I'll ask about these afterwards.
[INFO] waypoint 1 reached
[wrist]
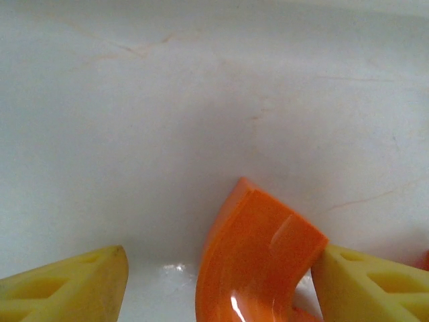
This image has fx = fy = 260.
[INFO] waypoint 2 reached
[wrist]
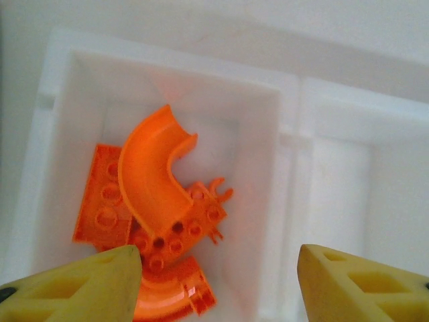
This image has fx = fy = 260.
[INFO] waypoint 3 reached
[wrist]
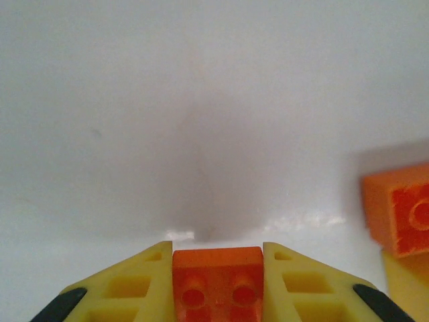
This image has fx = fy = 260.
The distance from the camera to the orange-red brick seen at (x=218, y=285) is 0.077 metres.
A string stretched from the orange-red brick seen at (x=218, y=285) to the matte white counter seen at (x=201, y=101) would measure 0.079 metres.
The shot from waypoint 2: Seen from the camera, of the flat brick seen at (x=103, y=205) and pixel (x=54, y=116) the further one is the flat brick seen at (x=103, y=205).
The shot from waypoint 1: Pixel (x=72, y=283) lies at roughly 0.066 metres from the camera.
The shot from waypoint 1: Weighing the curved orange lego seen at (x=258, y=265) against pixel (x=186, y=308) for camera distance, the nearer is the curved orange lego seen at (x=258, y=265).
